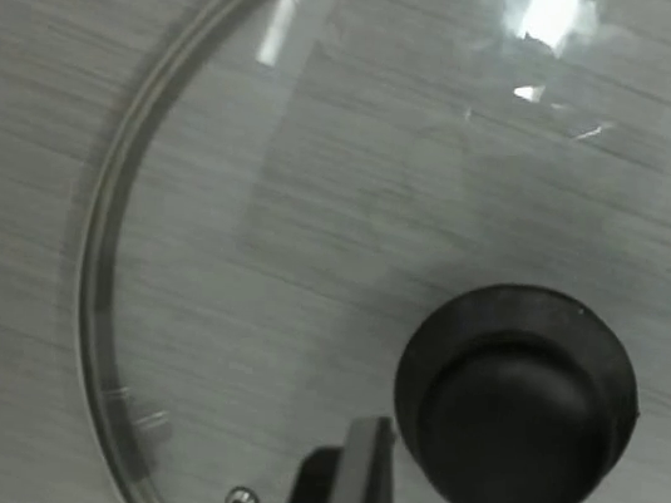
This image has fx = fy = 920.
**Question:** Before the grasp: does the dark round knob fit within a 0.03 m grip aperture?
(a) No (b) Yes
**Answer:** a

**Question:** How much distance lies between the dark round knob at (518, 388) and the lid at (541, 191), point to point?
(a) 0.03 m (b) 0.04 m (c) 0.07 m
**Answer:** c

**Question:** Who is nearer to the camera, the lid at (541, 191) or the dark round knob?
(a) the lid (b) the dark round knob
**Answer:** b

